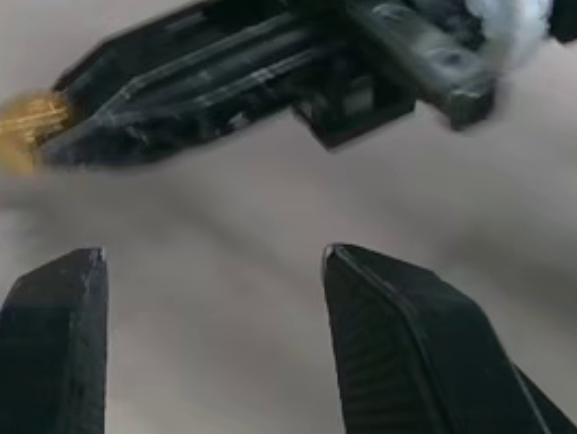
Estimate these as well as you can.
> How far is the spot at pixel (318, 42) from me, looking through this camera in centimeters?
About 21 cm.
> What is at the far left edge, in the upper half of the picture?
It's a small, rounded, golden-yellow object, but I can't tell exactly what it is.
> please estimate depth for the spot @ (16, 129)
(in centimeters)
About 20 cm.
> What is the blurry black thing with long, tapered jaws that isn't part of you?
Another gripper.
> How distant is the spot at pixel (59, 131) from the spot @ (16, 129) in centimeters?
About 1 cm.
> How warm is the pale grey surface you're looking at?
Can't tell from a photo.
